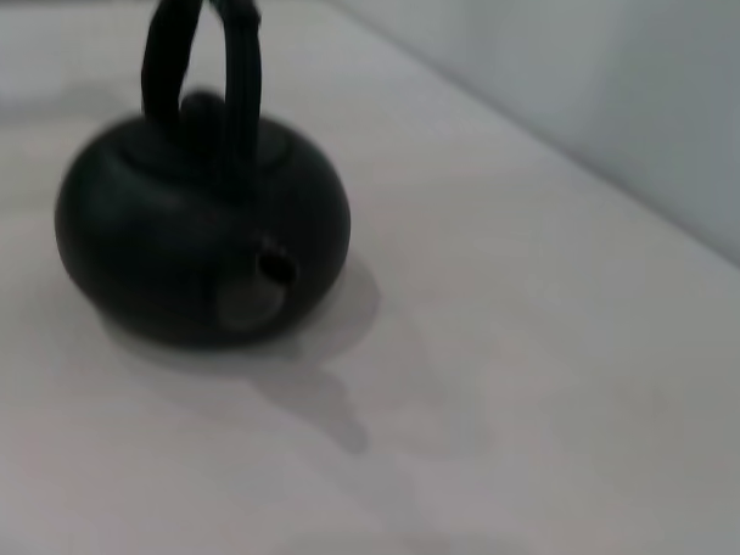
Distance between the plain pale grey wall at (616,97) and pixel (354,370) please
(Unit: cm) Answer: 27 cm.
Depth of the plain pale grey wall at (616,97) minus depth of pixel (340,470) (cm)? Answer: 19 cm.
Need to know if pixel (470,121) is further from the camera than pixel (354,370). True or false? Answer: True.
